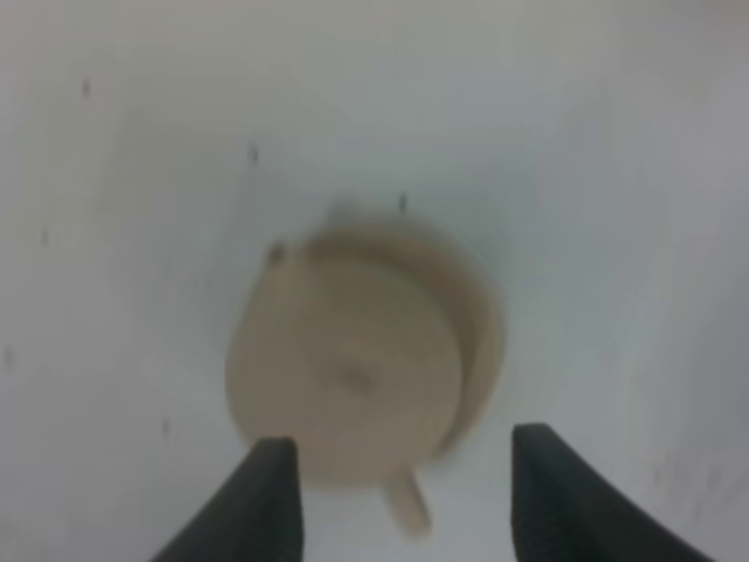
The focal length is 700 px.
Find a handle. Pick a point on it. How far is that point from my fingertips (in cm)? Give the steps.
Where the fingertips would meet: pixel (399, 466), depth ≈ 12.0 cm
Handle: pixel (404, 498), depth ≈ 30.3 cm
Ahead = object depth - fingertip depth = 30.3 - 12.0 = 18.3 cm
Right of the fingertips ≈ 0.9 cm
Down from the fingertips ≈ 6.0 cm
Straight-line distance = √(ahead² + right² + down²) = √(18.3² + 0.9² + 6.0²) = 19.3 cm
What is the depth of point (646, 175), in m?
0.289
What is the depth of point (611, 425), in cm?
29.8
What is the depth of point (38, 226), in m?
0.300
